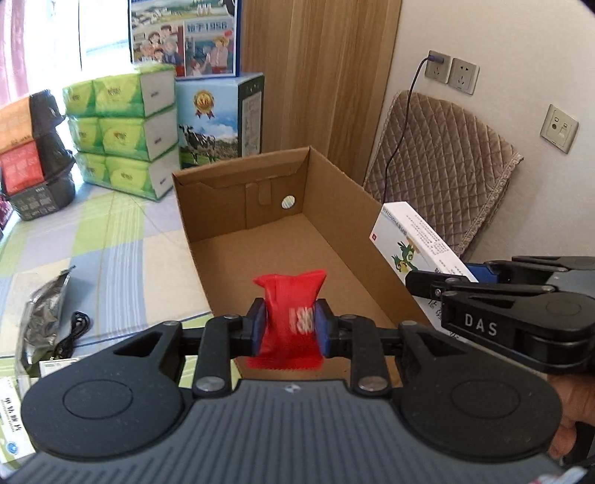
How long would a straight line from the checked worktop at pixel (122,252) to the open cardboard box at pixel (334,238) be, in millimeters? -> 343 millimeters.
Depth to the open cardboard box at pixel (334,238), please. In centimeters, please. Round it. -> 42 centimeters.
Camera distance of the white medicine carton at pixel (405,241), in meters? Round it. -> 0.20 meters.
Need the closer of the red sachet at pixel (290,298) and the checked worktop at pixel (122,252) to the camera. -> The red sachet.
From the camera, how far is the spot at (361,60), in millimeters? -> 683 millimeters.
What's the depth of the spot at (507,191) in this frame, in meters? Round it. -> 0.54 meters.
